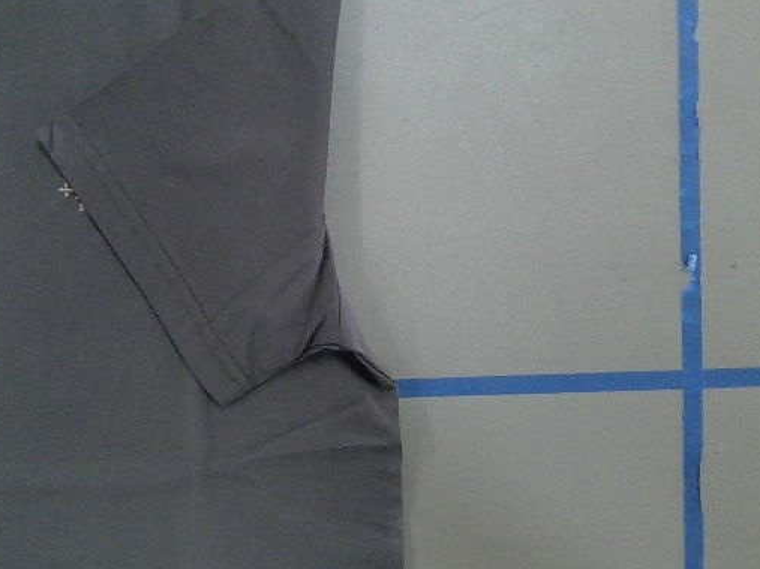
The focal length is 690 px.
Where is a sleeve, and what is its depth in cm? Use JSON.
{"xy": [192, 159], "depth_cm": 36.0}
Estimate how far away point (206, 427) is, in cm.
36.6
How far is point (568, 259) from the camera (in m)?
0.355
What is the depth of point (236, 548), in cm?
36.7
